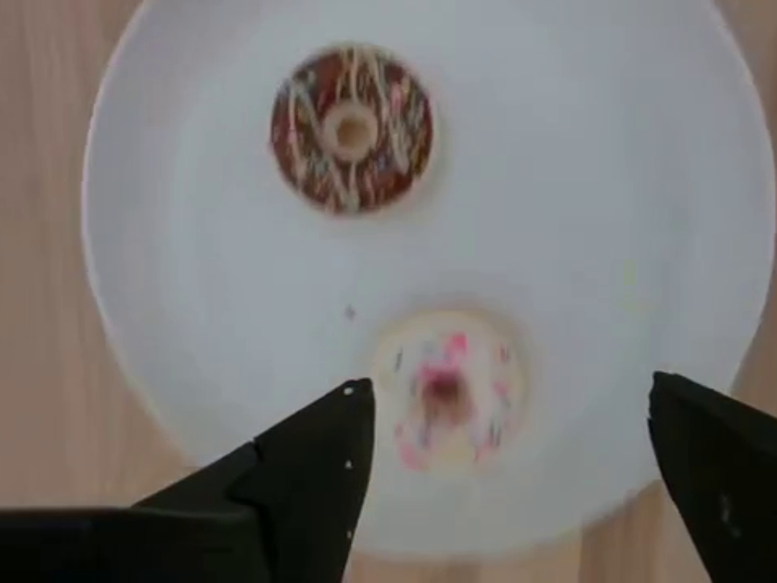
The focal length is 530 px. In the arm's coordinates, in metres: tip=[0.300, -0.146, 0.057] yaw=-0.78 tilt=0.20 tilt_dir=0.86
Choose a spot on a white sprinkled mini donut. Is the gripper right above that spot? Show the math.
White sprinkled mini donut: pixel (442, 389)
Spot straight below the gripper: (495, 333)
Offset right in the picture ~ -0.016 m
Offset up in the picture ~ -0.017 m
Picture right, in the arm's axes = (cos(yaw), sin(yaw)) = (cos(-0.78), sin(-0.78)) = (0.711, -0.703)
Picture up, in the arm's axes = (-sin(yaw), cos(yaw)) = (0.703, 0.711)
Move = offset right * picture right + offset up * picture up = -0.016 * (0.711, -0.703) + (-0.017) * (0.703, 0.711) = (-0.023, -0.001) m
New position = tip + move = (0.300, -0.146) + (-0.023, -0.001) = (0.277, -0.147) m
Distance to move = sqrt((-0.023)**2 + (-0.001)**2) = 0.023 m
Lined up (within 0.02 m)? 0.023 >= 0.02, so no
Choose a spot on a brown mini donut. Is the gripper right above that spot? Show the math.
Brown mini donut: pixel (355, 131)
Spot straight below the gripper: (495, 333)
Offset right in the picture ~ -0.040 m
Offset up in the picture ~ 0.059 m
Picture right, in the arm's axes = (cos(yaw), sin(yaw)) = (cos(-0.78), sin(-0.78)) = (0.711, -0.703)
Picture up, in the arm's axes = (-sin(yaw), cos(yaw)) = (0.703, 0.711)
Move = offset right * picture right + offset up * picture up = -0.040 * (0.711, -0.703) + 0.059 * (0.703, 0.711) = (0.013, 0.070) m
New position = tip + move = (0.300, -0.146) + (0.013, 0.070) = (0.313, -0.076) m
Distance to move = sqrt(0.013**2 + 0.070**2) = 0.071 m
Lined up (within 0.02 m)? 0.071 >= 0.02, so no
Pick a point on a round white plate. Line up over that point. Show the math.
Round white plate: pixel (667, 178)
Spot straight below the gripper: (495, 333)
Offset right in the picture ~ 0.052 m
Offset up in the picture ~ 0.047 m
Picture right, in the arm's axes = (cos(yaw), sin(yaw)) = (cos(-0.78), sin(-0.78)) = (0.711, -0.703)
Picture up, in the arm's axes = (-sin(yaw), cos(yaw)) = (0.703, 0.711)
Move = offset right * picture right + offset up * picture up = 0.052 * (0.711, -0.703) + 0.047 * (0.703, 0.711) = (0.070, -0.003) m
New position = tip + move = (0.300, -0.146) + (0.070, -0.003) = (0.370, -0.149) m
Distance to move = sqrt(0.070**2 + (-0.003)**2) = 0.070 m
Lined up before moving (within 0.02 m)? 0.070 >= 0.02, so no
